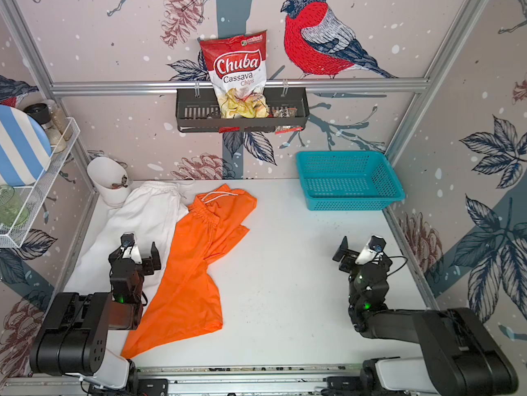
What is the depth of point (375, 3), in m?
0.807
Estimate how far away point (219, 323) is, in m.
0.858
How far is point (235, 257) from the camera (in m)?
1.011
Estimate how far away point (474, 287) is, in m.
0.813
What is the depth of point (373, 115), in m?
1.084
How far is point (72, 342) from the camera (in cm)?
45.2
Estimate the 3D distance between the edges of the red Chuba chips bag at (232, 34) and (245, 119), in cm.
22.2
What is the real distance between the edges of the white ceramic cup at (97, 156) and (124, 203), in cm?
19.7
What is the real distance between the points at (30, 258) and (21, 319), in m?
0.170
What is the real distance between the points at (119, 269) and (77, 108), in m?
0.625
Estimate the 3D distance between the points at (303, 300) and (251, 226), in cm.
31.3
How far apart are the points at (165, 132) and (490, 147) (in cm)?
97.0
